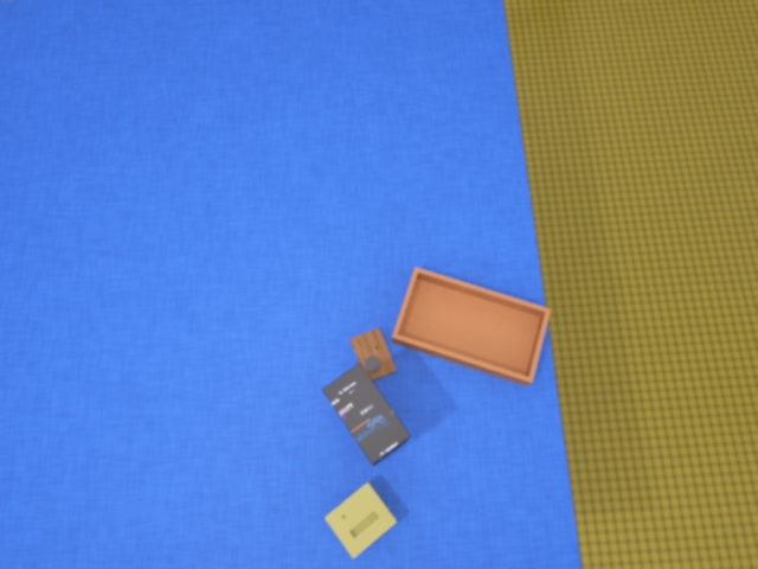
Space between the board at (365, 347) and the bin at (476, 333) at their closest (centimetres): 0.8 centimeters
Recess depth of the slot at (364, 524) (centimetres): 0.8 centimeters
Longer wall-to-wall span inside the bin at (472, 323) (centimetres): 18.6 centimeters
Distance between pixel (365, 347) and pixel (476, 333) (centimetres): 16.0 centimeters
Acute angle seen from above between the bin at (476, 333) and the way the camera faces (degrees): 71 deg
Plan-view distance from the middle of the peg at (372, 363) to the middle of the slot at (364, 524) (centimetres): 20.5 centimeters
